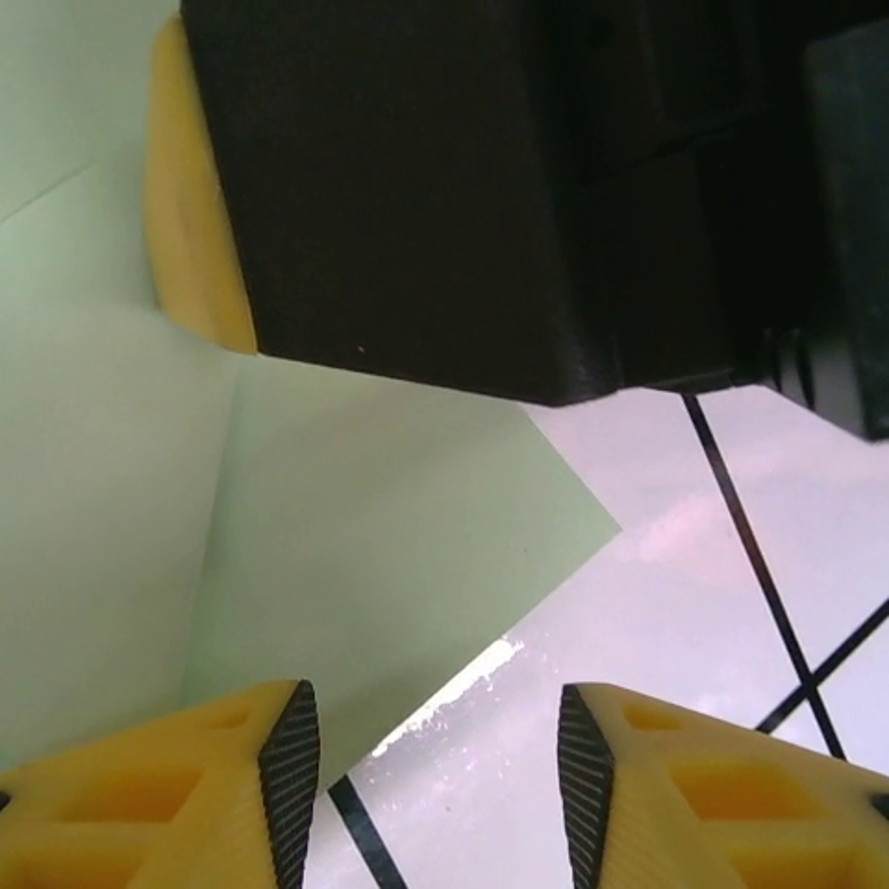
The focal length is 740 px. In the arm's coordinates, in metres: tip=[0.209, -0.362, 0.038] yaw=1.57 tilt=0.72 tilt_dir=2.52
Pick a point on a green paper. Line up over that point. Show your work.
Green paper: at (397, 519)
Spot straight below the gripper: (356, 674)
Offset right in the picture: about 0.007 m
Offset up in the picture: about 0.025 m
Picture right, in the arm's axes = (cos(yaw), sin(yaw)) = (cos(1.57), sin(1.57)) = (0.001, 1.000)
Picture up, in the arm's axes = (-sin(yaw), cos(yaw)) = (-1.000, 0.001)
Move = offset right * picture right + offset up * picture up = 0.007 * (0.001, 1.000) + 0.025 * (-1.000, 0.001) = (-0.025, 0.007) m
New position = tip + move = (0.209, -0.362) + (-0.025, 0.007) = (0.184, -0.355) m
Length of the move = sqrt((-0.025)^2 + 0.007^2) = 0.026 m
Lined up to begin with (within 0.02 m)? 0.026 >= 0.02, so no
